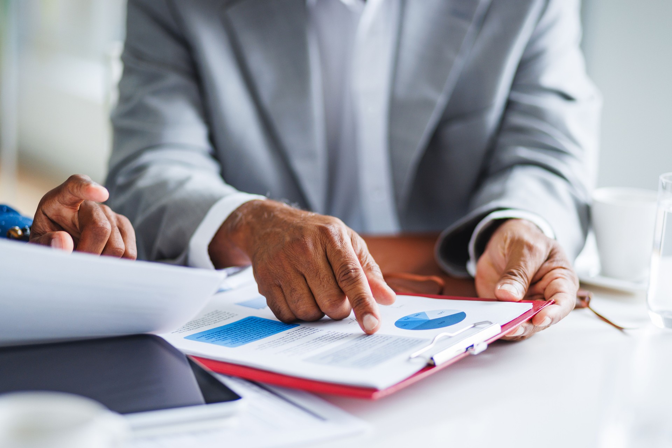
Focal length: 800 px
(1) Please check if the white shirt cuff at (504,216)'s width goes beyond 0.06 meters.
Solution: yes
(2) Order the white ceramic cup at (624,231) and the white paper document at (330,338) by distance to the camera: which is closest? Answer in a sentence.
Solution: Looking at the white ceramic cup at (624,231) and the white paper document at (330,338), what sits nearer the lens is the white paper document.
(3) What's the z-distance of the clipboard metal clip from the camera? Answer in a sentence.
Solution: The range from the camera to the clipboard metal clip is 0.588 meters.
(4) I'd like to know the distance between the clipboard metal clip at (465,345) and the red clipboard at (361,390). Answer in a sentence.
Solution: The segment joining the clipboard metal clip at (465,345) and the red clipboard at (361,390) has a length of 0.100 meters.
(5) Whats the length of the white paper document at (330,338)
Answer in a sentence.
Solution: The true length of the white paper document at (330,338), not its pixel size, is 0.281 meters.
